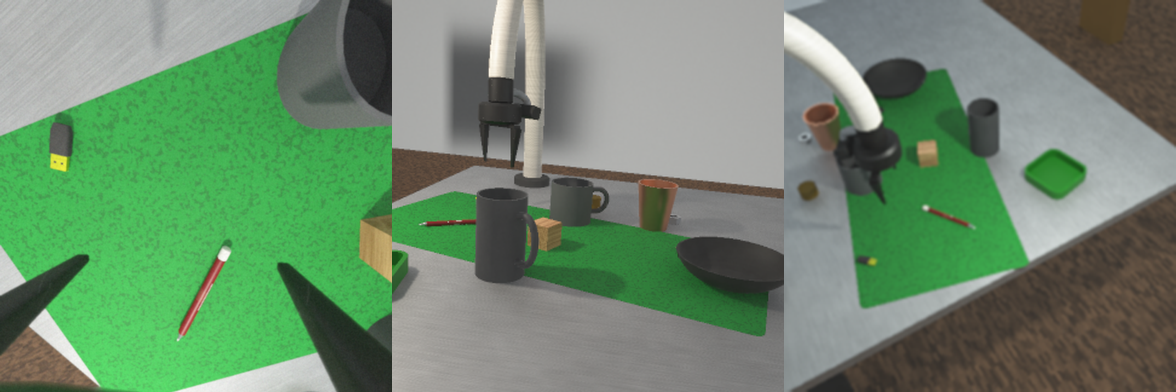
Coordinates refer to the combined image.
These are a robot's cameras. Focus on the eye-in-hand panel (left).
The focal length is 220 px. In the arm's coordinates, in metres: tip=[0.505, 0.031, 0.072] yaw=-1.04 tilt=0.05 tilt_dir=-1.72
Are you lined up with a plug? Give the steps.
Plug: at (60, 145)
Spot straight below the gripper: (191, 199)
Gap right in the picture ≈ -0.100 m
Gap up in the picture ≈ 0.041 m
Picture right, in the arm's axes = (cos(yaw), sin(yaw)) = (cos(-1.04), sin(-1.04)) = (0.506, -0.862)
Picture up, in the arm's axes = (-sin(yaw), cos(yaw)) = (0.862, 0.506)
Move = gap right × picture right + gap up × picture up = -0.100 × (0.506, -0.862) + 0.041 × (0.862, 0.506) = (-0.015, 0.107) m
Goal = tip + move = (0.505, 0.031) + (-0.015, 0.107) = (0.490, 0.138) m
Distance to move = √((-0.015)² + 0.107²) = 0.108 m
Lined up (within 0.02 m)? 0.108 ≥ 0.02, so no
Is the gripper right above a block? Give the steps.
Block: at (387, 246)
Spot straight below the gripper: (191, 199)
Gap right in the picture ≈ 0.156 m
Gap up in the picture ≈ -0.025 m
Picture right, in the arm's axes = (cos(yaw), sin(yaw)) = (cos(-1.04), sin(-1.04)) = (0.506, -0.862)
Picture up, in the arm's axes = (-sin(yaw), cos(yaw)) = (0.862, 0.506)
Move = gap right × picture right + gap up × picture up = 0.156 × (0.506, -0.862) + (-0.025) × (0.862, 0.506) = (0.057, -0.147) m
Goal = tip + move = (0.505, 0.031) + (0.057, -0.147) = (0.562, -0.116) m
Distance to move = √(0.057² + (-0.147)²) = 0.158 m
Lined up (within 0.02 m)? 0.158 ≥ 0.02, so no
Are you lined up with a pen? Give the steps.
Pen: at (204, 290)
Spot straight below the gripper: (191, 199)
Gap right in the picture ≈ 0.013 m
Gap up in the picture ≈ -0.088 m
Picture right, in the arm's axes = (cos(yaw), sin(yaw)) = (cos(-1.04), sin(-1.04)) = (0.506, -0.862)
Picture up, in the arm's axes = (-sin(yaw), cos(yaw)) = (0.862, 0.506)
Move = gap right × picture right + gap up × picture up = 0.013 × (0.506, -0.862) + (-0.088) × (0.862, 0.506) = (-0.069, -0.056) m
Goal = tip + move = (0.505, 0.031) + (-0.069, -0.056) = (0.436, -0.025) m
Distance to move = √((-0.069)² + (-0.056)²) = 0.089 m
Lined up (within 0.02 m)? 0.089 ≥ 0.02, so no
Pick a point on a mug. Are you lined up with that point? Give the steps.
Mug: at (368, 64)
Spot straight below the gripper: (191, 199)
Gap right in the picture ≈ 0.127 m
Gap up in the picture ≈ 0.106 m
Picture right, in the arm's axes = (cos(yaw), sin(yaw)) = (cos(-1.04), sin(-1.04)) = (0.506, -0.862)
Picture up, in the arm's axes = (-sin(yaw), cos(yaw)) = (0.862, 0.506)
Move = gap right × picture right + gap up × picture up = 0.127 × (0.506, -0.862) + 0.106 × (0.862, 0.506) = (0.156, -0.056) m
Goal = tip + move = (0.505, 0.031) + (0.156, -0.056) = (0.661, -0.025) m
Distance to move = √(0.156² + (-0.056)²) = 0.166 m
Lined up (within 0.02 m)? 0.166 ≥ 0.02, so no
